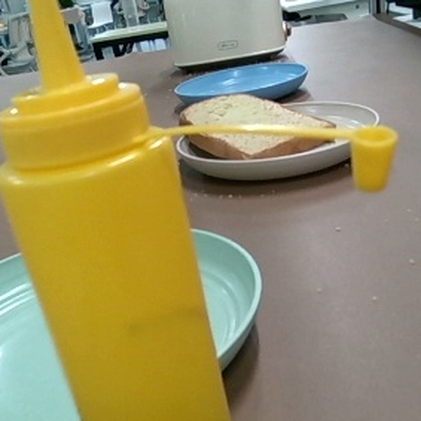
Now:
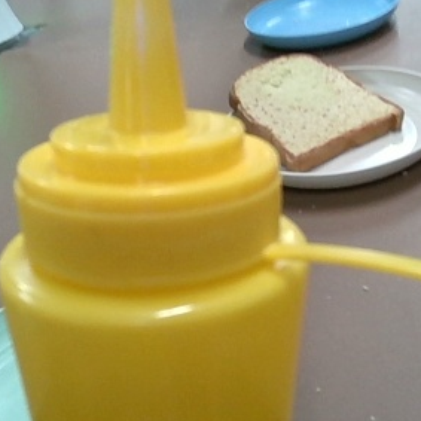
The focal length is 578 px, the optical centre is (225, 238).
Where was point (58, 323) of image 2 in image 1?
moved
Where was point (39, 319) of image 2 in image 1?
moved
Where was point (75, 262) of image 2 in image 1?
moved
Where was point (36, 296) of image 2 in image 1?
moved
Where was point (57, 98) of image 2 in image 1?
out of view
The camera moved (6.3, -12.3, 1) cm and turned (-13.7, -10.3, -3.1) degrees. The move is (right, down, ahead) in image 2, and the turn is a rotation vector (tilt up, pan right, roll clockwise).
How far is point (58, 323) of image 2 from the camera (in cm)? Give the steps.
Match in image 1: it moved, so can't triangulate
Estimated depth ≈ 7.7 cm
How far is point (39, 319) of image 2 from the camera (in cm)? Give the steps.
Match in image 1: it moved, so can't triangulate
Estimated depth ≈ 7.8 cm
